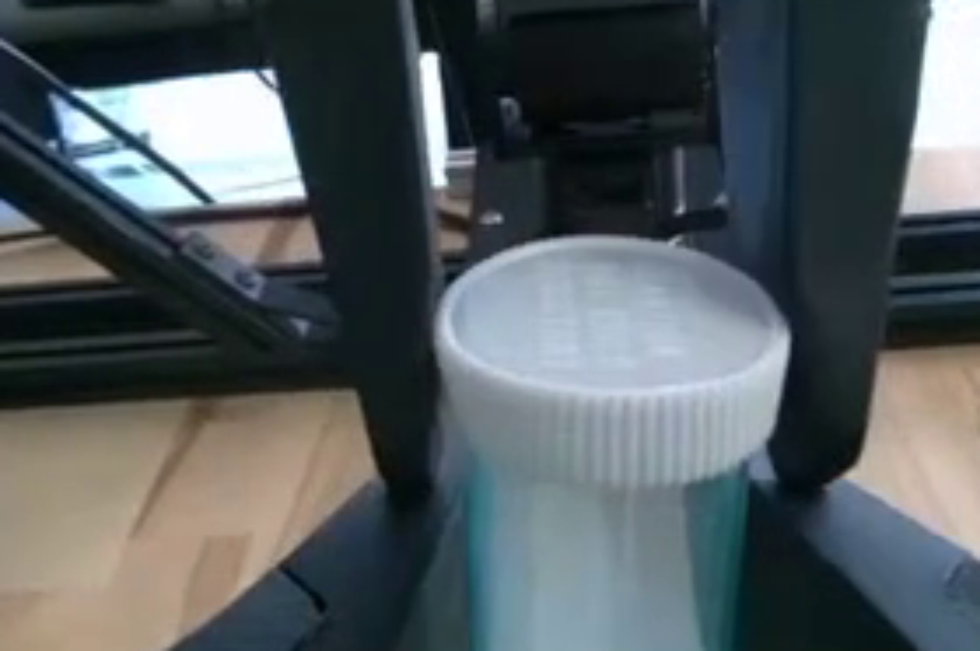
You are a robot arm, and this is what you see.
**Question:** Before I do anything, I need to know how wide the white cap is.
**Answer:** about 2.6 centimeters

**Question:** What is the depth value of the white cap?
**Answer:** about 8.6 centimeters

